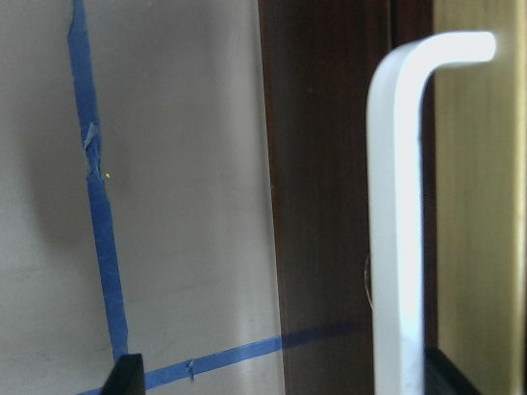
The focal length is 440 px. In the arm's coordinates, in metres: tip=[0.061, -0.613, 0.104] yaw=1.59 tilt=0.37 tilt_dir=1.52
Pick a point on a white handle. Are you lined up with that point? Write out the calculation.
White handle: at (400, 77)
Spot straight below the gripper: (194, 275)
Gap right in the picture ≈ 0.024 m
Gap up in the picture ≈ 0.097 m
Picture right, in the arm's axes = (cos(yaw), sin(yaw)) = (cos(1.59), sin(1.59)) = (-0.019, 1.000)
Picture up, in the arm's axes = (-sin(yaw), cos(yaw)) = (-1.000, -0.019)
Move = gap right × picture right + gap up × picture up = 0.024 × (-0.019, 1.000) + 0.097 × (-1.000, -0.019) = (-0.097, 0.022) m
Target = tip + move = (0.061, -0.613) + (-0.097, 0.022) = (-0.036, -0.591) m
Distance to move = √((-0.097)² + 0.022²) = 0.099 m
Lined up (within 0.02 m)? 0.099 ≥ 0.02, so no
